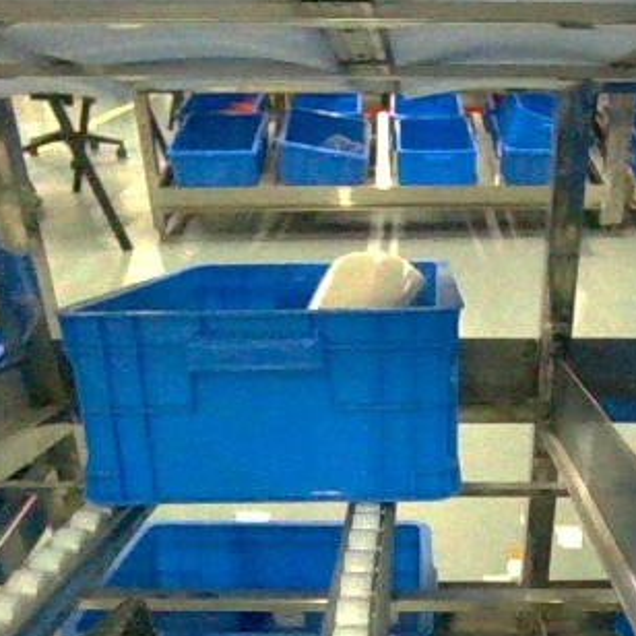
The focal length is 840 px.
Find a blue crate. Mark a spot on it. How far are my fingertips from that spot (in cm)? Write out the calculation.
Where the fingertips would meet: at (514, 629), depth: about 10.0 cm
Blue crate: at (308, 405), depth: about 66.3 cm
Ahead = object depth - fingertip depth = 66.3 - 10.0 = 56.3 cm
Right of the fingertips: about -11.4 cm
Down from the fingertips: about -5.0 cm
Total distance = sqrt(ahead^2 + right^2 + down^2) = sqrt(56.3^2 + (-11.4)^2 + (-5.0)^2) = 57.7 cm
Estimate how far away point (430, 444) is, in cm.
68.2
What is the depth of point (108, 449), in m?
0.670
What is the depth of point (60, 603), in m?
0.592
